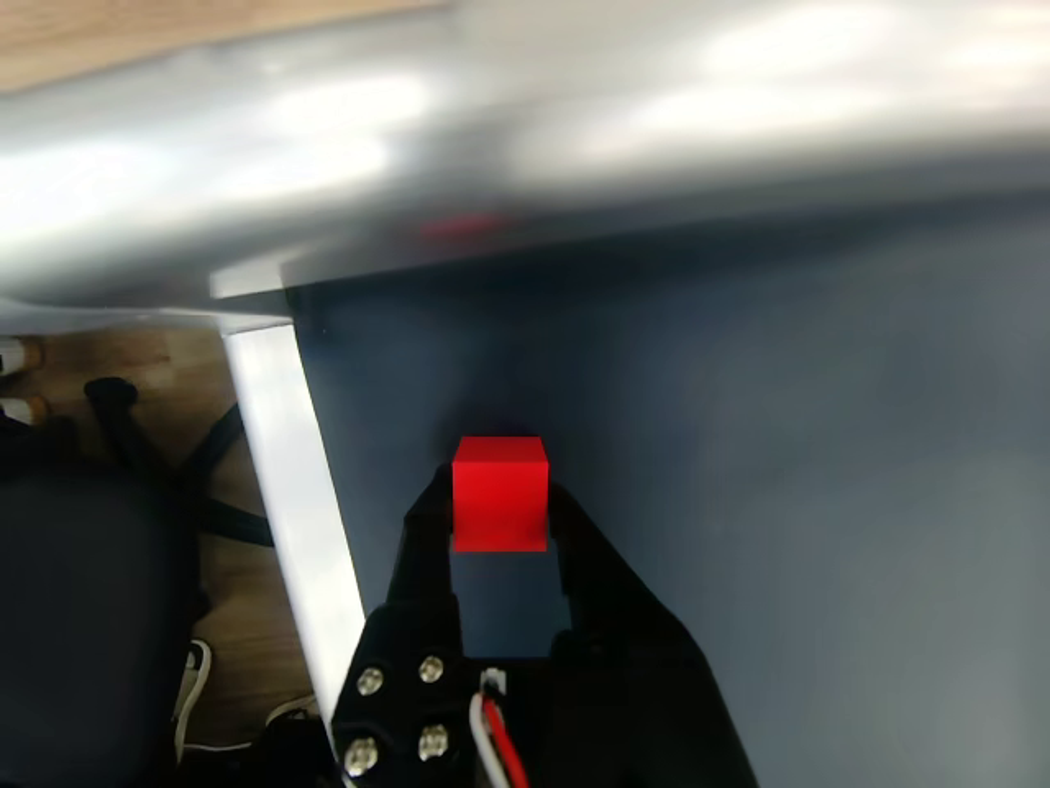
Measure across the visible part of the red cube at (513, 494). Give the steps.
Real size ≈ 3.1 cm
Opposite edges: (453, 494), (547, 494)
Size in the image = 547 − 453 = 94 px
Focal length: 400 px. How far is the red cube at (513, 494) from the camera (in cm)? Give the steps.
Depth = focal length × real size ÷ size in the image = 400 × 3.1 ÷ 94 = 13.2 cm
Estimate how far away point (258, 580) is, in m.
0.898
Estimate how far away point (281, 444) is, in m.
0.166
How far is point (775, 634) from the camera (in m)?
0.172
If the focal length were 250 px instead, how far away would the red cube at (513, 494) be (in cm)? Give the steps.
Depth = focal length × real size ÷ size in the image = 250 × 3.1 ÷ 94 = 8.2 cm
